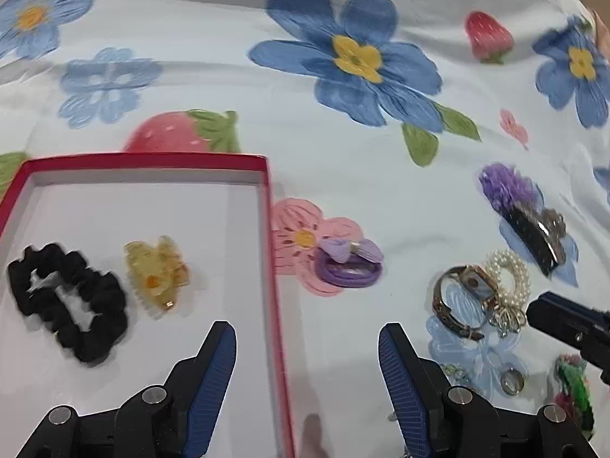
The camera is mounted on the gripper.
Could a parallel gripper set to 6.5 cm close around the purple hair clip at (345, 263)? Return a boolean.
Answer:
true
Depth estimate for the bedsheet at (372, 38), please. (Unit: cm) A rough figure will do. Leave out the unit.
Answer:
42
What depth does the camera see the black scrunchie at? (Unit: cm) A rough figure will do. Leave out the unit.
Answer:
18
